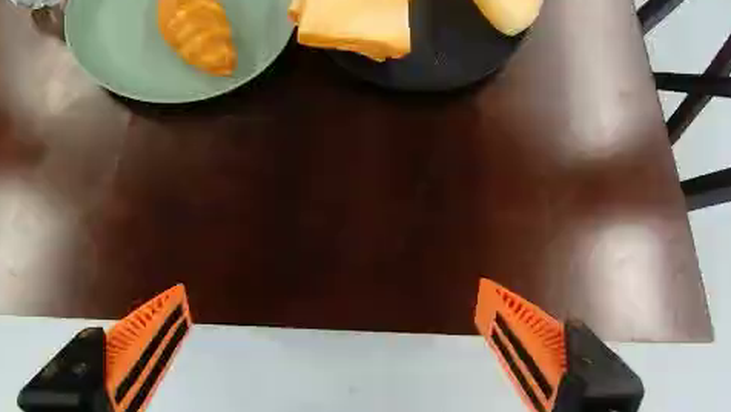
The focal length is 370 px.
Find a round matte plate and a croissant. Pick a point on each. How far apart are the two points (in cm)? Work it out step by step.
Round matte plate: at (458, 49), depth ≈ 39.3 cm
Croissant: at (192, 22), depth ≈ 36.3 cm
Gap in the image plane ≈ 27.4 cm
Depth gap = 39.3 - 36.3 = 3.0 cm
Straight-line distance = √(gap in the image plane² + depth gap²) = √(27.4² + 3.0²) = 27.6 cm
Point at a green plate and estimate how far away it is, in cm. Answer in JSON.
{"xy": [114, 39], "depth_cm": 40.1}
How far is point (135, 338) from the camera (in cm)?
13.7
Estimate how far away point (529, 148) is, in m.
0.365
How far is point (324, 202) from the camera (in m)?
0.351
